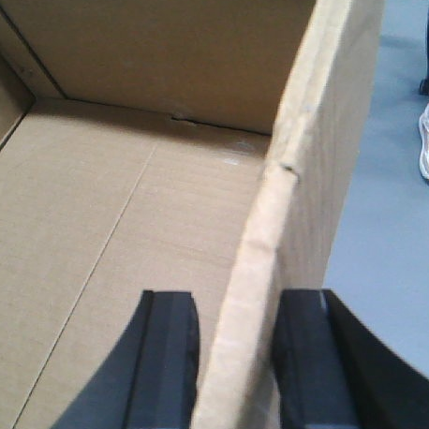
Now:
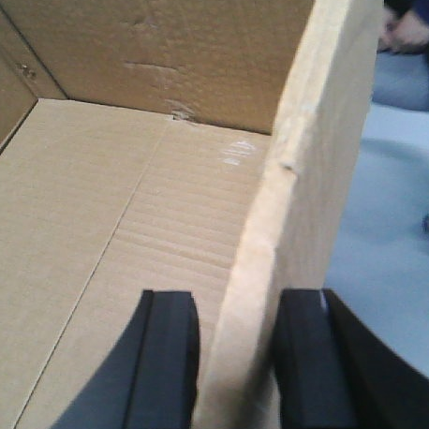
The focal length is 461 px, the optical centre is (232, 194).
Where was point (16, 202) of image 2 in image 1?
[13, 203]
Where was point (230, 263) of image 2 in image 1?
[230, 262]
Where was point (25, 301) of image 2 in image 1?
[22, 302]
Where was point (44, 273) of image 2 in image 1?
[41, 275]
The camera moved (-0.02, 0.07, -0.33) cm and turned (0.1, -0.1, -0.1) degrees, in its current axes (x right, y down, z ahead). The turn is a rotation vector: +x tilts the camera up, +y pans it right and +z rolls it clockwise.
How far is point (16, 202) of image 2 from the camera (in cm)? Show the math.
In image 1: (13, 203)
Lens distortion: small
With the camera's turn undone = (13, 203) rotated by (-0.1, 0.1, 0.1) degrees = (14, 203)
Parallax in x = 14 - 16 = -2 px, too small to triangulate
Estimated depth ≈ 34.9 cm
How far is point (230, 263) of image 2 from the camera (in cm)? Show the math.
In image 1: (230, 262)
Lens distortion: small
With the camera's turn undone = (230, 262) rotated by (-0.1, 0.1, 0.1) degrees = (231, 263)
Parallax in x = 231 - 230 = 1 px, too small to triangulate
Estimated depth ≈ 31.7 cm
